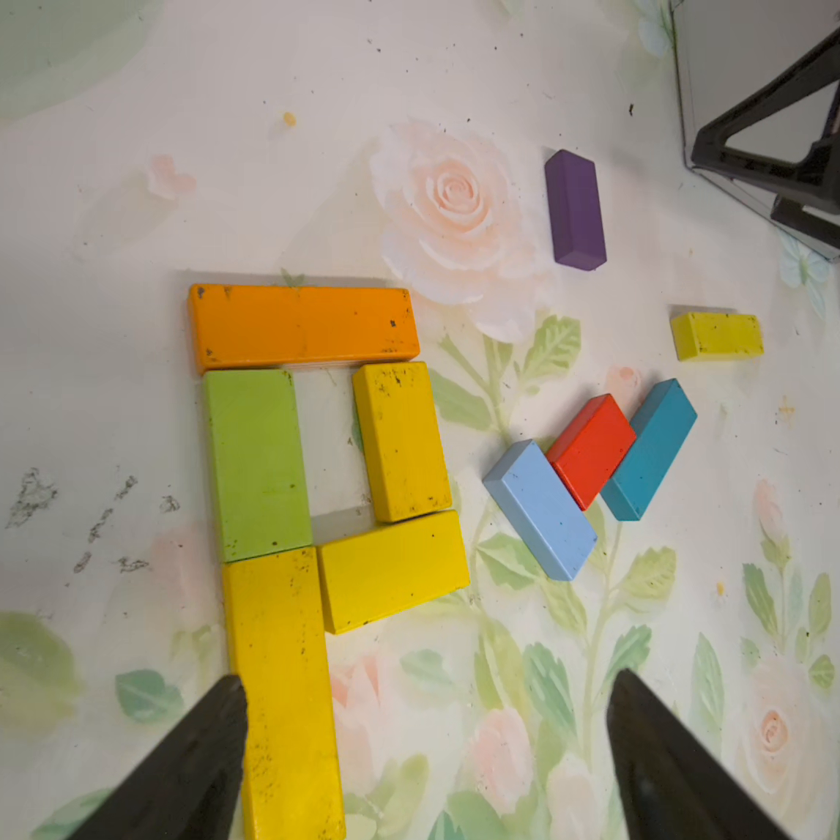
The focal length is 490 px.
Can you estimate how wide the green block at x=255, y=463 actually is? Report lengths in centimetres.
Approximately 3.0 cm.

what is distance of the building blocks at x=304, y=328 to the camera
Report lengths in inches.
Approximately 7.4 in.

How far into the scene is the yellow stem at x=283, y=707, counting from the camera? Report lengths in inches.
Approximately 6.3 in.

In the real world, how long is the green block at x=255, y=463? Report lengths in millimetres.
Approximately 61 mm.

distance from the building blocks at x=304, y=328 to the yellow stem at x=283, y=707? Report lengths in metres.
Approximately 0.123 m.

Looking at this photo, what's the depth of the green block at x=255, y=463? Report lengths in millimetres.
Approximately 169 mm.

